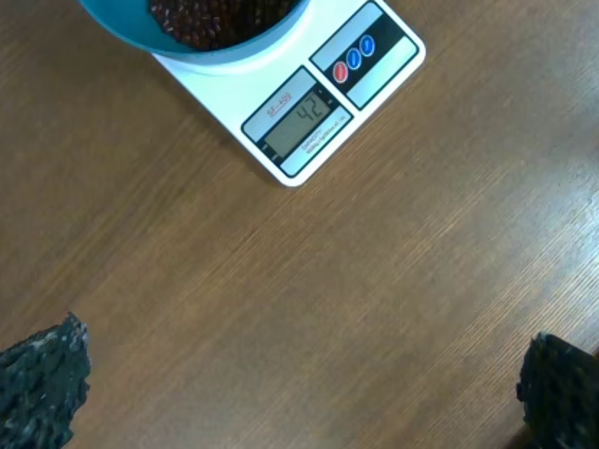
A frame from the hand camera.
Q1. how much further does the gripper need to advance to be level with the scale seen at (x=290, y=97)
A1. Around 276 millimeters forward.

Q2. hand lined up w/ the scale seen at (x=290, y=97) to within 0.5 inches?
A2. No

